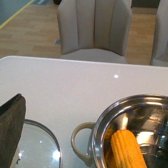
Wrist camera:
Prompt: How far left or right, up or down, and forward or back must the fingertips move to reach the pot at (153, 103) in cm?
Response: 11.7 cm right, 21.2 cm down, 23.5 cm forward

